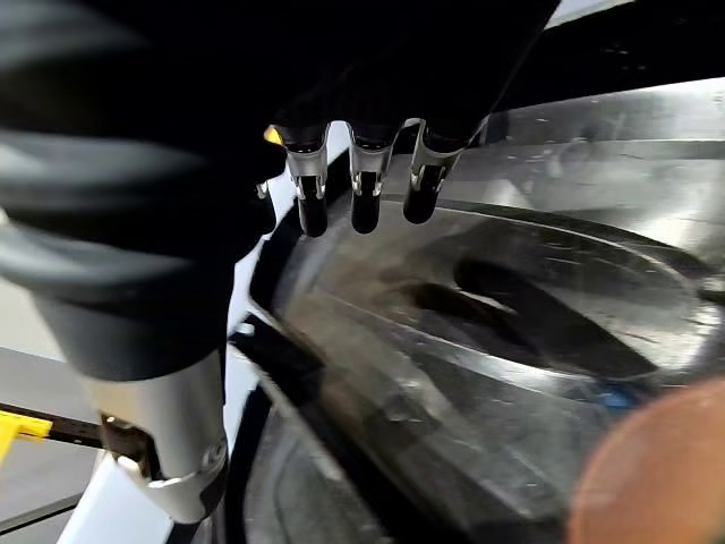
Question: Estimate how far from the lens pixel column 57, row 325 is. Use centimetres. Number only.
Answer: 6.0

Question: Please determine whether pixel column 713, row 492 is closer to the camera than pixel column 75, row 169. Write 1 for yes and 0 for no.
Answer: 0

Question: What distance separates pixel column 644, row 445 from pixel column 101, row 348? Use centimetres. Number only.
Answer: 18.5

